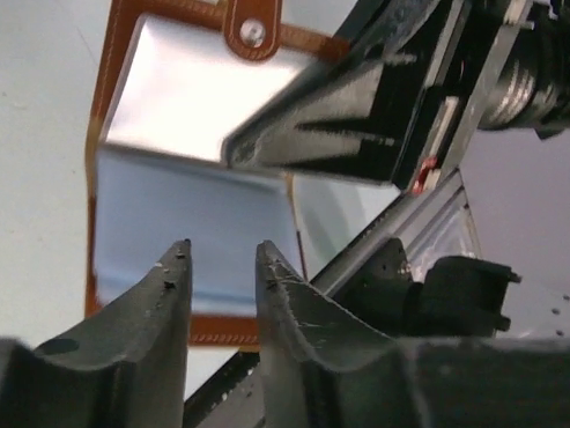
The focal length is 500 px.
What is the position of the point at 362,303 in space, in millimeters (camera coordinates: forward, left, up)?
(520, -76, -90)

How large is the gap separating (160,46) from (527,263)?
722mm

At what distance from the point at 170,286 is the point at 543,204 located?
2.355 ft

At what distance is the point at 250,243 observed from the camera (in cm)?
21.5

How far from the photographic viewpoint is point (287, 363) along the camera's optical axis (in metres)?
0.080

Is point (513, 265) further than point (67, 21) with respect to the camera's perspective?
Yes

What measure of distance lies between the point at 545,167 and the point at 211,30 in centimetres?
62.8

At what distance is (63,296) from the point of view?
30.9cm

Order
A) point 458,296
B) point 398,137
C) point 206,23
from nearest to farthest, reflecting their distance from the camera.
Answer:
1. point 206,23
2. point 398,137
3. point 458,296

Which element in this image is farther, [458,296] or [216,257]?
[458,296]

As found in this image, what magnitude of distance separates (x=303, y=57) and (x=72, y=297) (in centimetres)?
21.6

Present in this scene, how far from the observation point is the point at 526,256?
0.767 m

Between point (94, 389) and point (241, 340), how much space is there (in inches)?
5.81

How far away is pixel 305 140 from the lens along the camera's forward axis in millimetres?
233

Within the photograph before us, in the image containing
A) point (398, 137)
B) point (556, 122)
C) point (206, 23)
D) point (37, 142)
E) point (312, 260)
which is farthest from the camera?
point (312, 260)

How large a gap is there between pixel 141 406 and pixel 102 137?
155mm

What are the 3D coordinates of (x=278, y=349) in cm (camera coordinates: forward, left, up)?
(9.2, 0.2, -2.5)

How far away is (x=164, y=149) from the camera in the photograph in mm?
215

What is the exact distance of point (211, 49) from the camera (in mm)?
191

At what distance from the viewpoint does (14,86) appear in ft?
0.951

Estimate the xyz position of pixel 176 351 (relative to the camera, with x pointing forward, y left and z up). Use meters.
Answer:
(0.106, 0.024, -0.029)

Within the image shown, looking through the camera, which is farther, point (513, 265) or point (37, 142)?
point (513, 265)

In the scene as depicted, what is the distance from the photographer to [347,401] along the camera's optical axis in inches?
1.96
